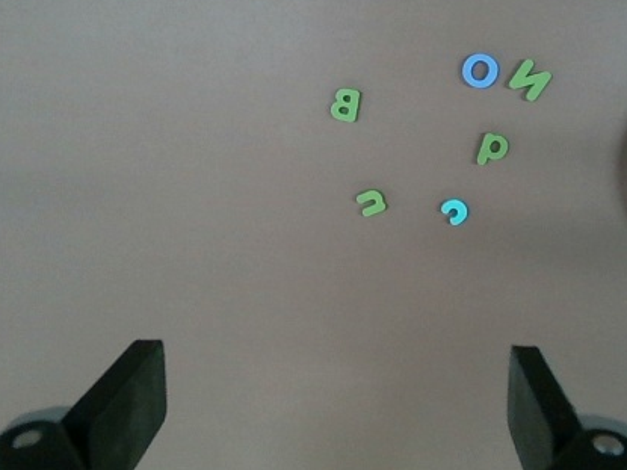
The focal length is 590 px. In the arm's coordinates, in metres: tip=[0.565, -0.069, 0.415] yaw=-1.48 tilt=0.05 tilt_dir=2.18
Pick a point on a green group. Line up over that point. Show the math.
Green group: pixel (491, 148)
Going straight down, the gripper lands at: (382, 168)
Gap right in the picture ≈ 0.107 m
Gap up in the picture ≈ 0.017 m
Picture right, in the arm's axes = (cos(yaw), sin(yaw)) = (cos(-1.48), sin(-1.48)) = (0.091, -0.996)
Picture up, in the arm's axes = (-sin(yaw), cos(yaw)) = (0.996, 0.091)
Move = gap right * picture right + gap up * picture up = 0.107 * (0.091, -0.996) + 0.017 * (0.996, 0.091) = (0.027, -0.105) m
Target = tip + move = (0.565, -0.069) + (0.027, -0.105) = (0.592, -0.174) m
Distance to move = sqrt(0.027^2 + (-0.105)^2) = 0.108 m
Already lined up (within 0.02 m)? 0.108 >= 0.02, so no
